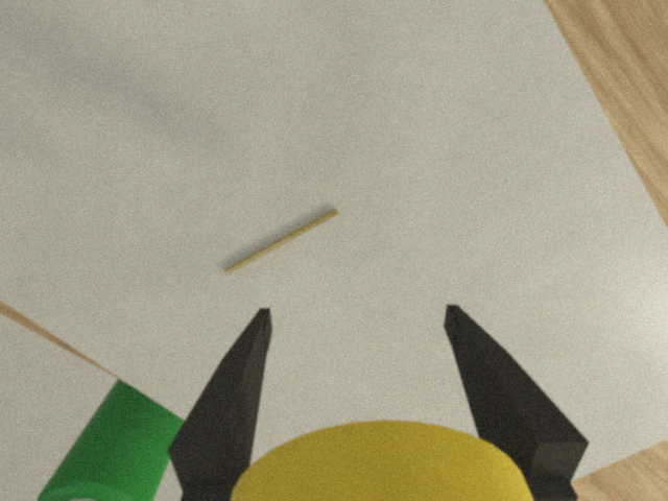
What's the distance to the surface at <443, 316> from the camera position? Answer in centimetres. 25.9 centimeters
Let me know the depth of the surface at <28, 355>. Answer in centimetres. 125.6 centimeters
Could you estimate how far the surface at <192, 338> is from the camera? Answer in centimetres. 26.8 centimeters
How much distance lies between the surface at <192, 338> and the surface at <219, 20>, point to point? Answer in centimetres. 19.7 centimeters
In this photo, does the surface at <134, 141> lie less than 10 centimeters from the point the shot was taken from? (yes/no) no
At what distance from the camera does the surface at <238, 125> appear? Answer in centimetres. 20.4 centimeters
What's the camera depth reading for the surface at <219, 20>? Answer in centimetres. 18.2 centimeters
